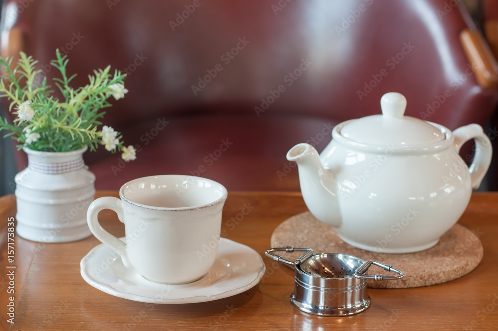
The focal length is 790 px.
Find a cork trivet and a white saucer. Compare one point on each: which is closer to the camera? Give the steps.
Cork trivet: at (413, 263), depth ≈ 71.2 cm
White saucer: at (206, 288), depth ≈ 64.3 cm
Compare the depths: 64.3 < 71.2
Closer: white saucer
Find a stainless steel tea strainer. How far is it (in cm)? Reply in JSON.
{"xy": [331, 281], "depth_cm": 63.0}
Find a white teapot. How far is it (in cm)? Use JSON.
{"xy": [391, 179], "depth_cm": 70.1}
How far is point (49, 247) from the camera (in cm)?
75.9
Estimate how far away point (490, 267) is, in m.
0.734
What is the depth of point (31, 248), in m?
0.753
